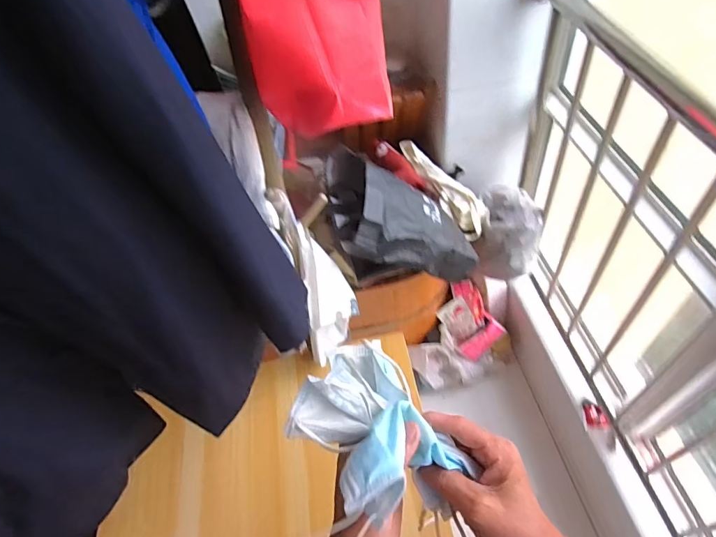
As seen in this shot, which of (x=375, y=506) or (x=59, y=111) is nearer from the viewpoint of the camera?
(x=375, y=506)

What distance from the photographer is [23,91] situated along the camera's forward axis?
35.3cm

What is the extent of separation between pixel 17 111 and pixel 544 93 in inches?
42.32

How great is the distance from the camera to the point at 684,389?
0.816m

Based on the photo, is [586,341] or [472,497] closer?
[472,497]

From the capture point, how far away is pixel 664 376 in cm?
85.4

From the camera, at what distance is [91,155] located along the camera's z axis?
409 millimetres

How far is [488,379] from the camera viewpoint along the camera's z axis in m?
1.426

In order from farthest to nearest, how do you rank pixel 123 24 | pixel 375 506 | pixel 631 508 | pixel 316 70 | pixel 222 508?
pixel 631 508 > pixel 222 508 > pixel 316 70 > pixel 123 24 > pixel 375 506

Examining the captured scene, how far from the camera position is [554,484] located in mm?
1318

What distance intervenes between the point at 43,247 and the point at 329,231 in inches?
25.46

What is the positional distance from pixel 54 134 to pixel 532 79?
1.071 metres

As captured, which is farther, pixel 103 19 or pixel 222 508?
pixel 222 508

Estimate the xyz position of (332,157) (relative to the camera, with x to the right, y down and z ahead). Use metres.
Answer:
(-0.052, -0.260, 1.046)

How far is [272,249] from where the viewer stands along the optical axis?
635 mm

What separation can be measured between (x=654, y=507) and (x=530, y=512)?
3.002 feet

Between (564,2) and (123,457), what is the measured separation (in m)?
1.122

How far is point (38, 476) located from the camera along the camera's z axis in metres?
0.549

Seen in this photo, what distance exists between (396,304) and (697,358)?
2.246ft

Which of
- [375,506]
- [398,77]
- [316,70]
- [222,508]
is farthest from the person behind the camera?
[398,77]

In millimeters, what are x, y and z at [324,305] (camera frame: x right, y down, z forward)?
(-62, 75, 884)

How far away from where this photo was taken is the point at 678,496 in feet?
3.108

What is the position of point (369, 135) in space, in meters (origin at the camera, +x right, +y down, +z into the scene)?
(0.043, -0.389, 1.298)
